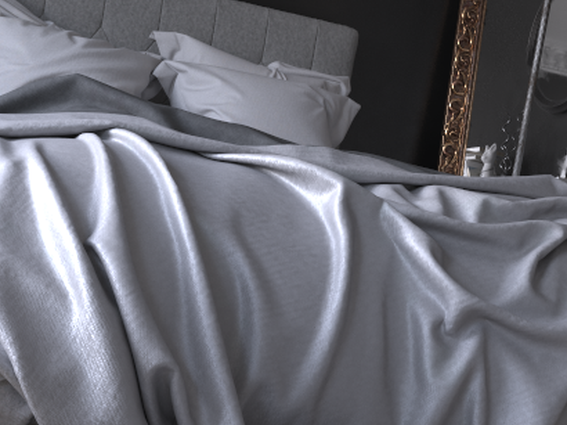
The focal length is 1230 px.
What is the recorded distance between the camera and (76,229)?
2587mm

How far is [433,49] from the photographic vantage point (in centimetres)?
583

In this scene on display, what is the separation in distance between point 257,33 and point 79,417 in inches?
127

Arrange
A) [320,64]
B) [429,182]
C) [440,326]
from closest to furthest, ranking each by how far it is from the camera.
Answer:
[440,326]
[429,182]
[320,64]

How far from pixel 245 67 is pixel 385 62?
2.83 ft

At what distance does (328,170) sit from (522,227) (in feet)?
1.71

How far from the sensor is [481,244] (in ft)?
9.84

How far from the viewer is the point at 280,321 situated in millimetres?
2656

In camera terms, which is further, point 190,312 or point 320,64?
point 320,64

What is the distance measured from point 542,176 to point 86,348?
1.59m

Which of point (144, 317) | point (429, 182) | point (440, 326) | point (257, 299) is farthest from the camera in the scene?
point (429, 182)

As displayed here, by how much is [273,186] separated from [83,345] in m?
0.71

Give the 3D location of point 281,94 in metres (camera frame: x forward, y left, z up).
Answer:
(4.89, 0.00, 0.46)

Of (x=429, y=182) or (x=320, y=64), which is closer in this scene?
(x=429, y=182)

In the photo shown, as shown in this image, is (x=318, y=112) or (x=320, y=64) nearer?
(x=318, y=112)

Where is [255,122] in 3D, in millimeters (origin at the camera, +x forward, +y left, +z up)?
(4753, 104, 341)

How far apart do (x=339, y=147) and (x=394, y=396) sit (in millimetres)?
3040

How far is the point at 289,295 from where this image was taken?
269 centimetres

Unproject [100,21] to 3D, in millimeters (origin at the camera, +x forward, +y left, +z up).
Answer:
(5149, 733, 770)

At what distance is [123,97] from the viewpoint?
3255 mm

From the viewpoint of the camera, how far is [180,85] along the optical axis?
4.92 metres

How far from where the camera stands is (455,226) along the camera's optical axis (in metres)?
2.95

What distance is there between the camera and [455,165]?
18.9 feet
